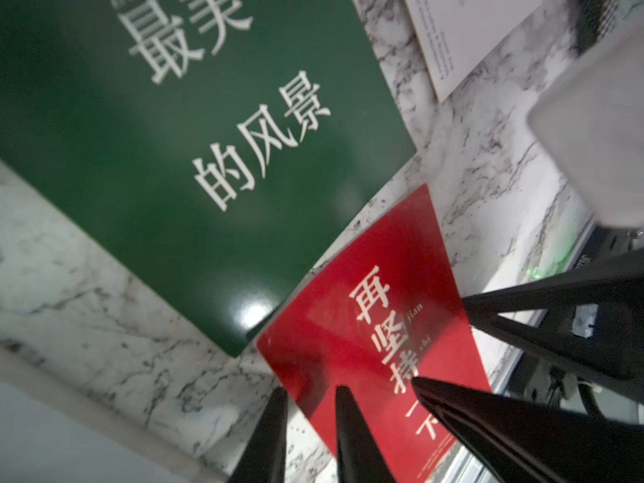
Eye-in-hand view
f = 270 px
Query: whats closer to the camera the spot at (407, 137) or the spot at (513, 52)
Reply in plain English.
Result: The spot at (407, 137) is the nearer one.
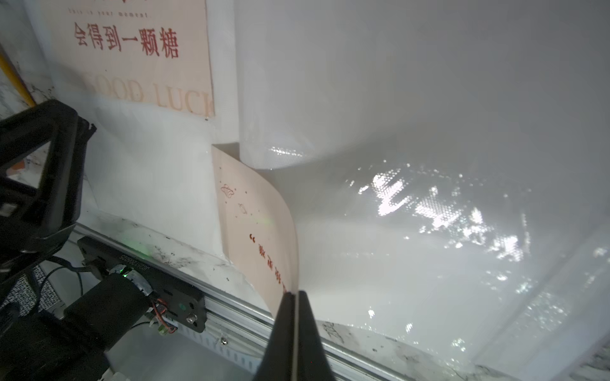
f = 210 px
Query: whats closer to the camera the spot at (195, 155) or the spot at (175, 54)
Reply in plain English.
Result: The spot at (175, 54) is the nearer one.
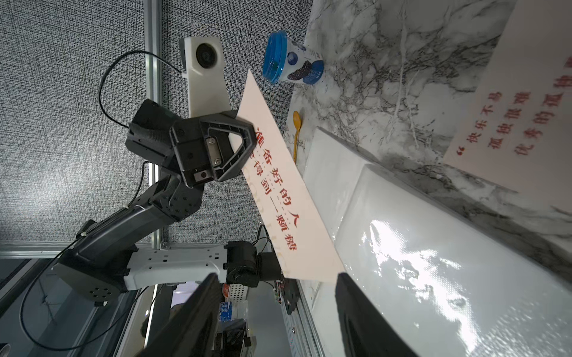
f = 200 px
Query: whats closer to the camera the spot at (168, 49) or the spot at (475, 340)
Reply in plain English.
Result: The spot at (475, 340) is the nearer one.
